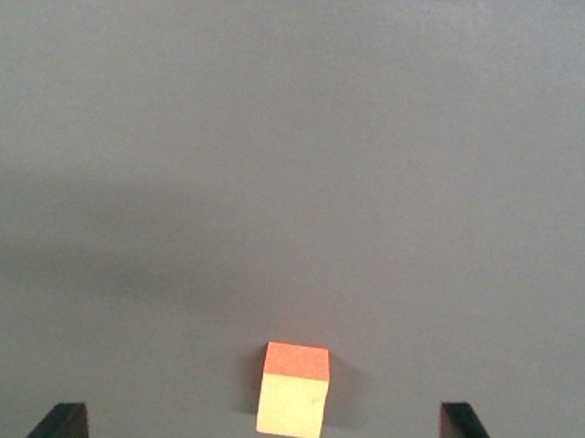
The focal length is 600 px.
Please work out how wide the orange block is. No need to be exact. 6 centimeters
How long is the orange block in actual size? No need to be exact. 8 centimeters
